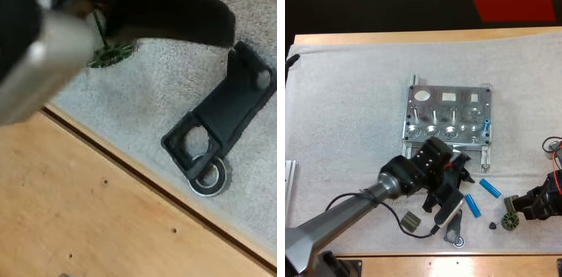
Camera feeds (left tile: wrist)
Q: Is the wooden table at [73, 229] nearer the camera than the black bracket at [225, 120], or is it the reverse?
A: the black bracket
Q: What's the length of the vector from the black bracket at [225, 120] to pixel [115, 185] (millimeters)?
A: 108 millimeters
Q: I'd like the distance from the camera to pixel [264, 177]. In millimeters, please.
A: 406 millimeters
Q: Which is the more faraway one, pixel [115, 185] or pixel [267, 96]?
A: pixel [115, 185]
